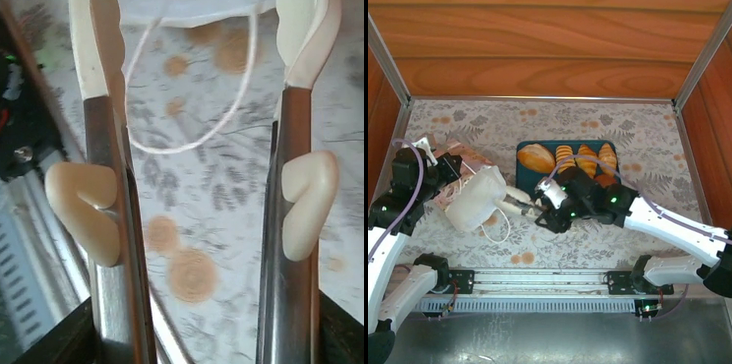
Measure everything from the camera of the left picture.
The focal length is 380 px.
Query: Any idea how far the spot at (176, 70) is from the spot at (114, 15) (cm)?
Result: approximately 22.6 centimetres
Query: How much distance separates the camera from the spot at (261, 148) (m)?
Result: approximately 0.285 metres
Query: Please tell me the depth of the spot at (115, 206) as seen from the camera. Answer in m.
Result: approximately 0.083 metres
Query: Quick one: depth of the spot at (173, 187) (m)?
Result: approximately 0.307 metres
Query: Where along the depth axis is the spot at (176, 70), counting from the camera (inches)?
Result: approximately 12.8 inches
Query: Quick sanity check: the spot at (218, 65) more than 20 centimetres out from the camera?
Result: yes
